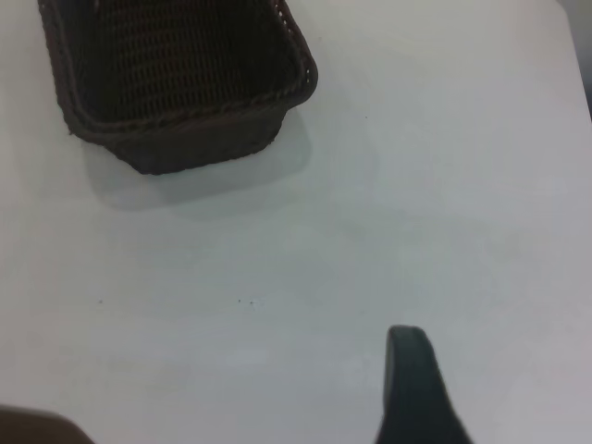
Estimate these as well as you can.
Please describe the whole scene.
A dark brown woven basket sits on a pale, smooth surface and is cut off by the top edge of the photo. The part of its inside that shows looks empty, and the surface around it is mostly bare apart from a few tiny dark specks. Dark, blurry shapes that are probably parts of the gripper poke in at the bottom.
From where this photo was taken, how far away is the surface at column 389, row 139, in m? Leave out the unit.
0.554
Judge whether the surface at column 405, row 167 lies more than 0.3 m away from the camera. Return a boolean.
true
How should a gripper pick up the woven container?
Pinch one wall at the rim, with one finger inside and one outside, and lift it gently while keeping it level.
At what distance from the camera does the basket located at column 186, row 139 appear, in m? Leave out the unit.
0.435
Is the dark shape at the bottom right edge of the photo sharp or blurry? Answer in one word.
Blurry
